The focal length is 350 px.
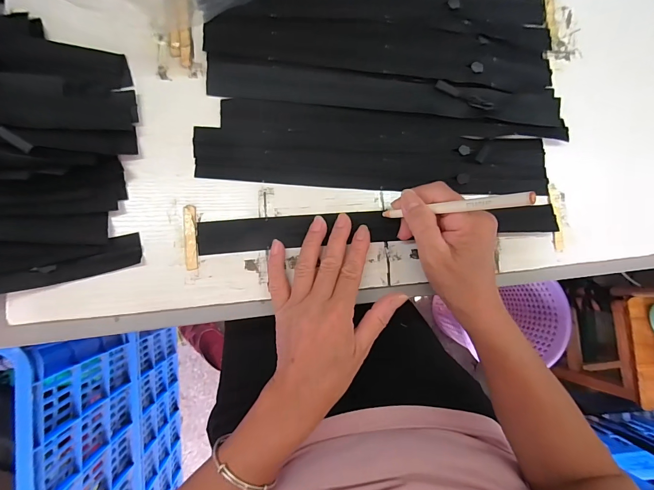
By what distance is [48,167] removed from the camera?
0.28 m

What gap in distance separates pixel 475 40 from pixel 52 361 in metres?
0.67

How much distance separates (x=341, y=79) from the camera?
1.150 ft

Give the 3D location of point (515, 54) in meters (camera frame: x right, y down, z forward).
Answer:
(0.198, -0.201, 0.368)

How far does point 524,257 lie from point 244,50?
345 mm

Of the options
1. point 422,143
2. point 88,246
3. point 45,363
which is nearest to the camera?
point 88,246

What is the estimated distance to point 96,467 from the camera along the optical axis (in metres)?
0.58

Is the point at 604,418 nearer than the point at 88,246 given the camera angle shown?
No

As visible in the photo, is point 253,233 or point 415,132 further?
point 253,233

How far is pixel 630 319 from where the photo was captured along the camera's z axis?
0.70m

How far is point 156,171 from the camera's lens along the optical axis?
0.32 m

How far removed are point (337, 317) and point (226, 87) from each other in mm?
239

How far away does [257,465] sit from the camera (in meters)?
0.29

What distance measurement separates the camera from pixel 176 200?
321 mm

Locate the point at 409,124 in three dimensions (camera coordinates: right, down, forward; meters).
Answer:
(0.083, -0.121, 0.350)

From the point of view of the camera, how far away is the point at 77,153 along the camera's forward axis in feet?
0.95

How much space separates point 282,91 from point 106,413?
0.62 metres

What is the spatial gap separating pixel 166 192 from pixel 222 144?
6.8 cm

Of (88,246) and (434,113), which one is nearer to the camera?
(88,246)

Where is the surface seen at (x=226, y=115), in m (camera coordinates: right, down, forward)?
(-0.095, -0.123, 0.332)

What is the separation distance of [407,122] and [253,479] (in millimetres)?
354

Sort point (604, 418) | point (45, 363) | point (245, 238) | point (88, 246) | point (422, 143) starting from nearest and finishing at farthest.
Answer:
point (88, 246), point (422, 143), point (245, 238), point (45, 363), point (604, 418)

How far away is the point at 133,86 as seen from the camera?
12.71 inches
